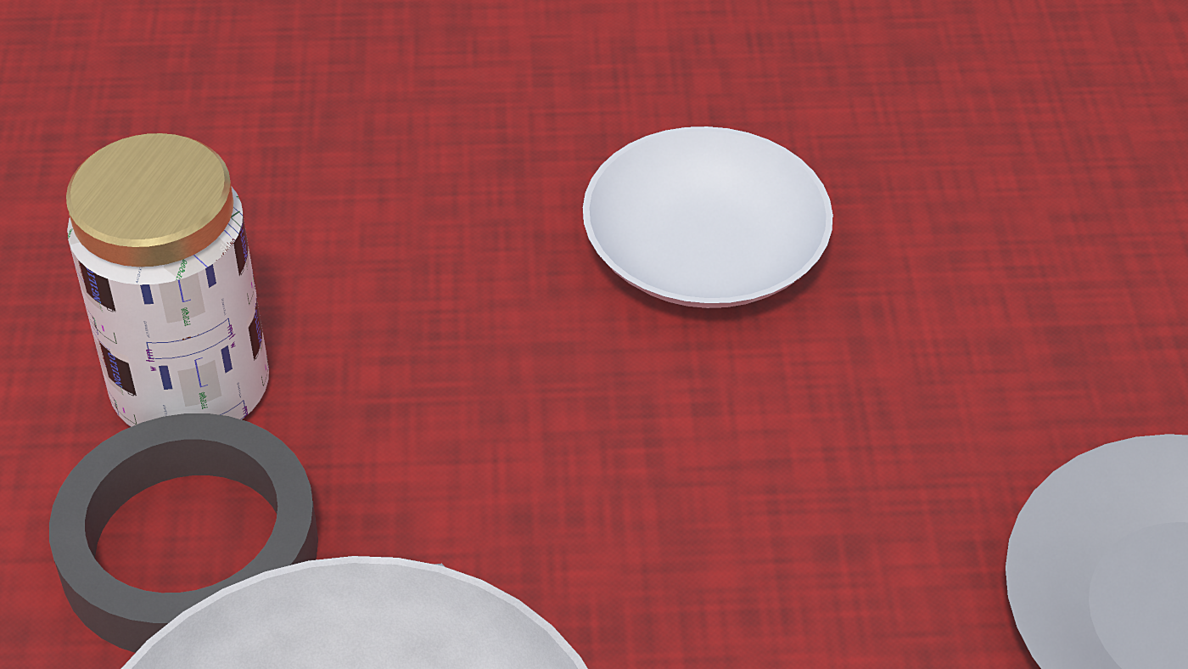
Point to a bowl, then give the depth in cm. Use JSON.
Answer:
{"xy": [707, 216], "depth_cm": 95.6}

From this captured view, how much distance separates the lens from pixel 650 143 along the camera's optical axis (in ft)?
3.151

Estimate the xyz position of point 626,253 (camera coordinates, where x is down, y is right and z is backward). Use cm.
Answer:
(-3.7, 1.5, -93.5)

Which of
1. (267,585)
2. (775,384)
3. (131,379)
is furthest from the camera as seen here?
(775,384)

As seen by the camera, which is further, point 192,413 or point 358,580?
point 192,413

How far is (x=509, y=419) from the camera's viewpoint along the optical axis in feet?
2.883

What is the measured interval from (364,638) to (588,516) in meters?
0.126

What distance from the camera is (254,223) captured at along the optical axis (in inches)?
37.65

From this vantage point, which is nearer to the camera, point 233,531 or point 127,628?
point 127,628

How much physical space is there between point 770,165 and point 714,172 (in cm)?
2.7

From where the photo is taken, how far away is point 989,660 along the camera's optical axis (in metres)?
0.800

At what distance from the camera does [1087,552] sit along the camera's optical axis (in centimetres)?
82.7

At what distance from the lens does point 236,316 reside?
0.830 metres

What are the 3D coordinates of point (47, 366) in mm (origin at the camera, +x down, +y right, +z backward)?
(14, -239, -897)

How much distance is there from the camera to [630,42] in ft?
3.430

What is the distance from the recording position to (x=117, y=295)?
798mm

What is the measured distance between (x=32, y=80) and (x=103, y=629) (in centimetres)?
34.2

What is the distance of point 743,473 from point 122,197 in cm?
27.8
